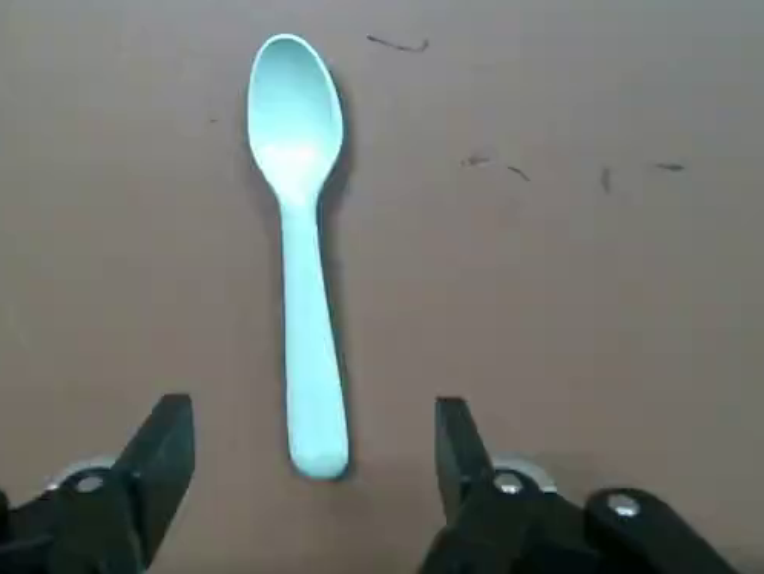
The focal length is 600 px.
What's the left-right and up-down distance between where the gripper is pointing and the spoon? I need it in centimetres. Just the number. Positive means right and down. [-0.8, -3.3]
If the hand keeps moving straight where it points, how far until the fingertips are level with the spoon? I need it in centimetres. Just the number. 5.9
